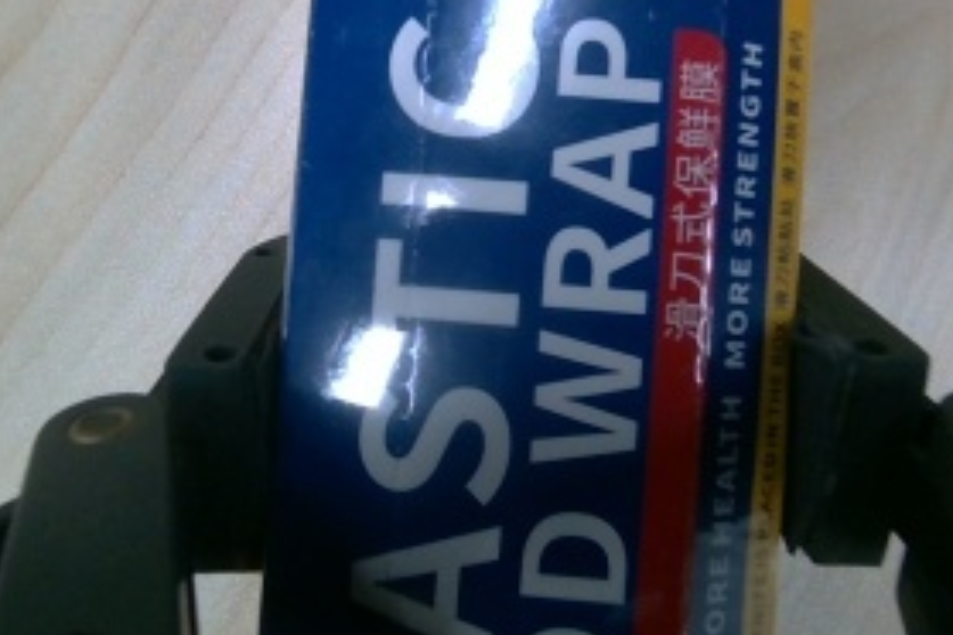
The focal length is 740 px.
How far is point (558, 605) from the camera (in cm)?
7.1
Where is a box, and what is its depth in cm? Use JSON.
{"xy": [537, 254], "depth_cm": 7.0}
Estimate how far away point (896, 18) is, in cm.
12.9
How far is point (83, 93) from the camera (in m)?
0.12
